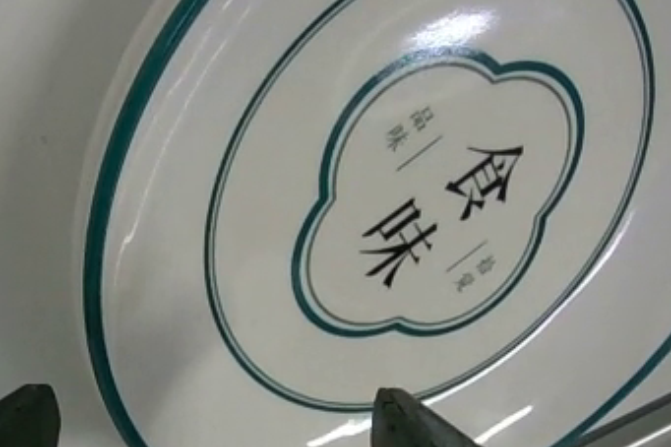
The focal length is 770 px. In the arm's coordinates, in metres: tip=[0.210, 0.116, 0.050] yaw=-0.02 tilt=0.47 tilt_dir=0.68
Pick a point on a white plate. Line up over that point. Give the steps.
White plate: pixel (447, 128)
Going straight down, the gripper lands at: (150, 294)
Error right in the picture ≈ 0.074 m
Error up in the picture ≈ 0.031 m
Picture right, in the arm's axes = (cos(yaw), sin(yaw)) = (cos(-0.02), sin(-0.02)) = (1.000, -0.020)
Picture up, in the arm's axes = (-sin(yaw), cos(yaw)) = (0.020, 1.000)
Move = error right × picture right + error up × picture up = 0.074 × (1.000, -0.020) + 0.031 × (0.020, 1.000) = (0.075, 0.030) m
Target = tip + move = (0.210, 0.116) + (0.075, 0.030) = (0.285, 0.146) m
Length of the move = √(0.075² + 0.030²) = 0.081 m
Lined up before moving (within 0.02 m)? 0.081 ≥ 0.02, so no
